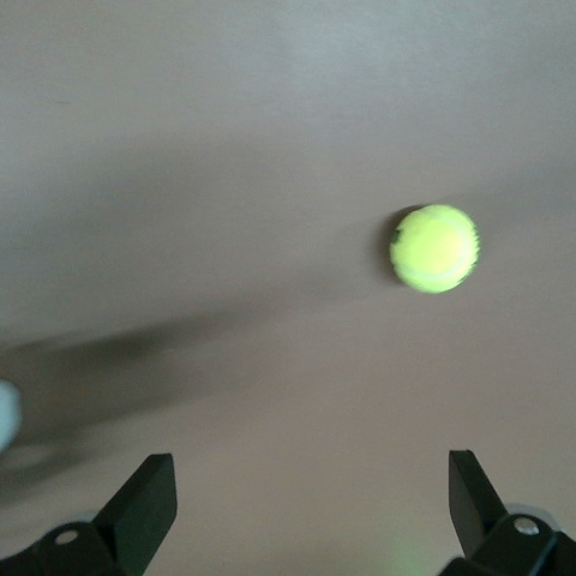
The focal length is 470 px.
To reach the yellow-green tennis ball, the hand has to go right.
Ignoring sideways offset, the yellow-green tennis ball is ahead of the fingertips along the gripper's pointing direction by 177 mm.
In the gripper's frame, the yellow-green tennis ball's up/down displacement from the approach line is 75 mm up.
